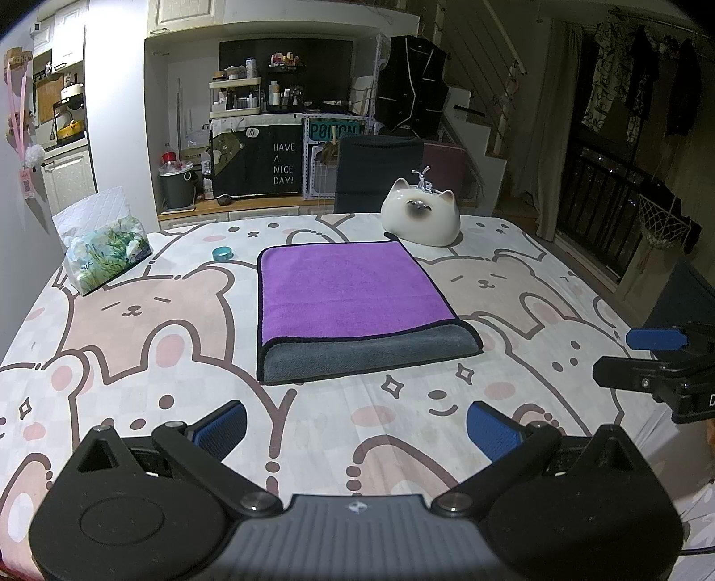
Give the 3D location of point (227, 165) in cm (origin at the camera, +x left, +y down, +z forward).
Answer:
(85.9, -107.2, 191.5)

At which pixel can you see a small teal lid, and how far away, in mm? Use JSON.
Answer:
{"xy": [222, 254], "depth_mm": 575}

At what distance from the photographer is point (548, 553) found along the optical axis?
3.9 centimetres

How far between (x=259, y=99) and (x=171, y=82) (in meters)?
0.754

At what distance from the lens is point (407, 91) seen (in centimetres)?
172.9

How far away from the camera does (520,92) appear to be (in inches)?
85.99

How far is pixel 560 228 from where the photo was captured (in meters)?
2.734

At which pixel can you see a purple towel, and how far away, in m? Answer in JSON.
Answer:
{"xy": [344, 291], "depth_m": 0.523}

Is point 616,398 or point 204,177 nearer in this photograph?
point 616,398

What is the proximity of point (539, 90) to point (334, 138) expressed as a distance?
6.902 ft

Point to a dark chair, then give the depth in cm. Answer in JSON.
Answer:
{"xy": [380, 172], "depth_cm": 132.2}

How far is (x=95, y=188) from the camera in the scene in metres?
1.586

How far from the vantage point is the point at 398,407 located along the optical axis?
0.372 meters

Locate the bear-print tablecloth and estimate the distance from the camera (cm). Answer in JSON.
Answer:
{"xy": [134, 340], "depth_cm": 40.4}

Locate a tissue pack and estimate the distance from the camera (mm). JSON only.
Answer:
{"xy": [103, 244], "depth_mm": 477}

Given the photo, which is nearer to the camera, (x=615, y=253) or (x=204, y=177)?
(x=204, y=177)

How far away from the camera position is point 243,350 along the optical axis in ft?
1.364

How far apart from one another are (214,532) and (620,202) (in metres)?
3.185

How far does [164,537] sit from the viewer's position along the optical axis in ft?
0.142

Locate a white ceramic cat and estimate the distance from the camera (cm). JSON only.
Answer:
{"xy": [420, 219], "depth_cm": 65.2}

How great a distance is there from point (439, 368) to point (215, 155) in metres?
2.118

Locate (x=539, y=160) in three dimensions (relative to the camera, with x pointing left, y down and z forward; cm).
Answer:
(-177.0, -161.0, 259.6)

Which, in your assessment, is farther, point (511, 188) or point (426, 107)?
point (511, 188)
